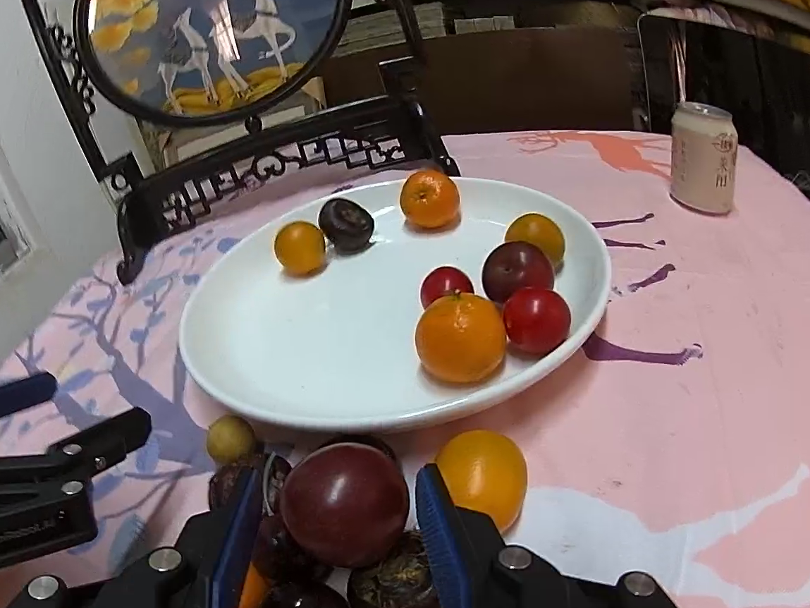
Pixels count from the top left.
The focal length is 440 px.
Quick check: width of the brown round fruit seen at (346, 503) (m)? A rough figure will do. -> 0.04 m
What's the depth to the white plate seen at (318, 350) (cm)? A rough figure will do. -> 24 cm
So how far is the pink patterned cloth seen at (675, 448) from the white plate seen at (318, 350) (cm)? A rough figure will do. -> 19 cm
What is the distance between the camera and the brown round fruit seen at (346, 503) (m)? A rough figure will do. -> 0.12 m
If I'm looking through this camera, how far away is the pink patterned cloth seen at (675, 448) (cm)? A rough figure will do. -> 14 cm
